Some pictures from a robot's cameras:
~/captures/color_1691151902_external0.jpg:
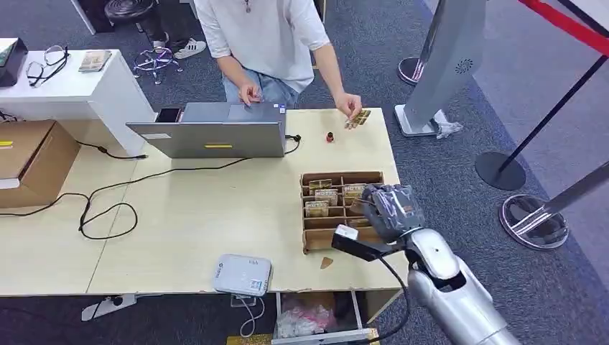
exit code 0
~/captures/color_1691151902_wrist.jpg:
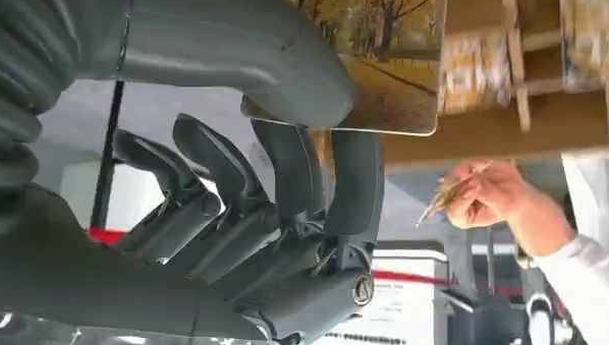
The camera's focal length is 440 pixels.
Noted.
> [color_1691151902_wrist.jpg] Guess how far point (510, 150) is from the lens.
180 mm
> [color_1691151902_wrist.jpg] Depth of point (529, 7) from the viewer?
147 mm
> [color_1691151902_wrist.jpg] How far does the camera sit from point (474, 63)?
164 mm
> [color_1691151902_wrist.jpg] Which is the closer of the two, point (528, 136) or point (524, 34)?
point (524, 34)
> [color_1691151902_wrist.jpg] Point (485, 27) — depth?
144 mm
